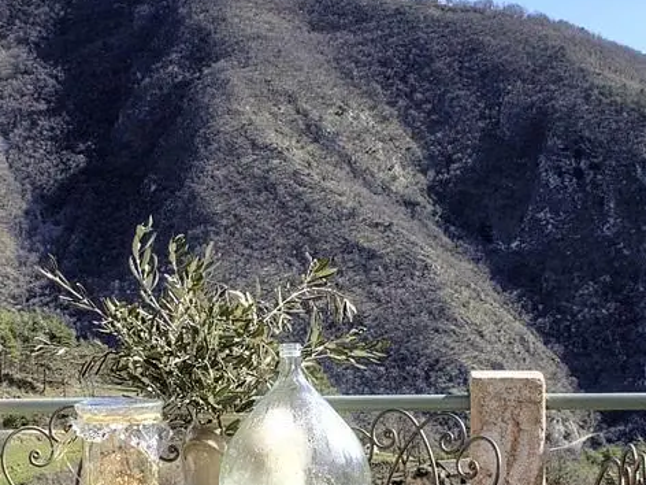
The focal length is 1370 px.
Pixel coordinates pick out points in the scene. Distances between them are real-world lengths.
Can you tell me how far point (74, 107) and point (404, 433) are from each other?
127 ft

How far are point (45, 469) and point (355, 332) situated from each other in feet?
4.01

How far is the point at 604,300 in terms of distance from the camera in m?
31.2

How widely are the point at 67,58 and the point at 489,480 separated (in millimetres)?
41833

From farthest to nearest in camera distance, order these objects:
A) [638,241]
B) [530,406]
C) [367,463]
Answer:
[638,241] → [530,406] → [367,463]

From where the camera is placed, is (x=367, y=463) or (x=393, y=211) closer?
(x=367, y=463)

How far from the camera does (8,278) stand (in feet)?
109

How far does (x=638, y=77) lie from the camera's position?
39288mm

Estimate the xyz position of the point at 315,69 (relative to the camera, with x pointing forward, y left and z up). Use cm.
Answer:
(3963, 25, 496)

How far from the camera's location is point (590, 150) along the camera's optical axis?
117 feet

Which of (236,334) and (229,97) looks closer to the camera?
(236,334)

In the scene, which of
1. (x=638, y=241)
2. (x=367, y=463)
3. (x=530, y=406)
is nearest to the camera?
(x=367, y=463)

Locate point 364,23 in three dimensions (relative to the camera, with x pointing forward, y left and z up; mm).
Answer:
(42295, -1229, 6647)

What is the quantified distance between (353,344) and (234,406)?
0.33 m

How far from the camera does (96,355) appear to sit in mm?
3142

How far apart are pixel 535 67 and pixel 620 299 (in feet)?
33.8

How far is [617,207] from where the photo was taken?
111 feet

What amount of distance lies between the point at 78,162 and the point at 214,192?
7106mm

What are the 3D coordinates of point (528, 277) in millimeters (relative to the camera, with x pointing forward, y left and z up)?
(32850, -4840, -843)

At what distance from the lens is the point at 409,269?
3007 centimetres

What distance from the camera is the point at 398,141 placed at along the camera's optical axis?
122 feet

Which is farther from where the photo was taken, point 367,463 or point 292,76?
point 292,76

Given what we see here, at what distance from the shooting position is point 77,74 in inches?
1715
